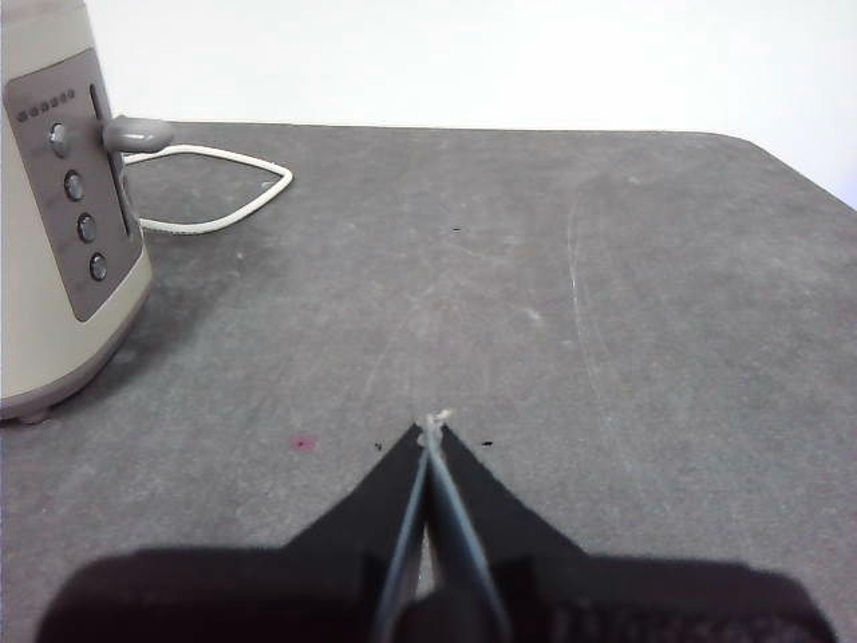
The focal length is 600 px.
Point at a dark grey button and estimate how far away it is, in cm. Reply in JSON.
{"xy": [58, 139], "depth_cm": 26.3}
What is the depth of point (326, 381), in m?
0.330
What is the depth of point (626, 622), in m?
0.054
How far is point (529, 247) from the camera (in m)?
0.475
